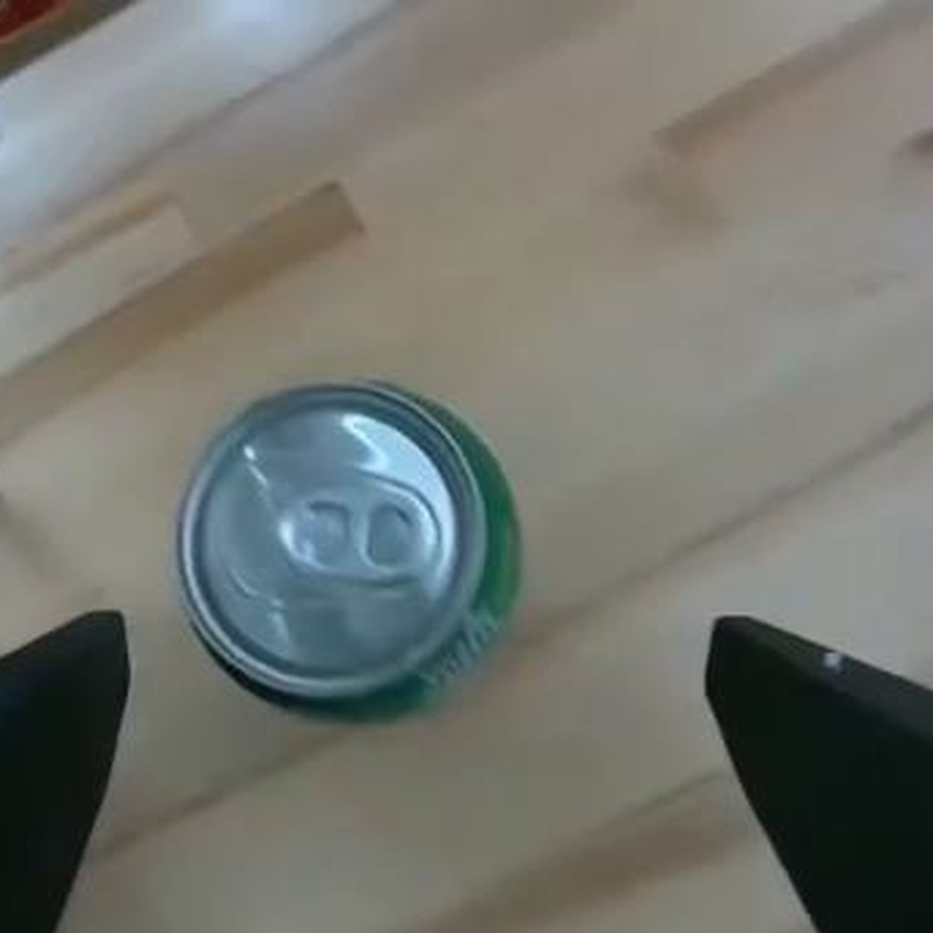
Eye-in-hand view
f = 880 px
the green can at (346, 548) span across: 2 inches.
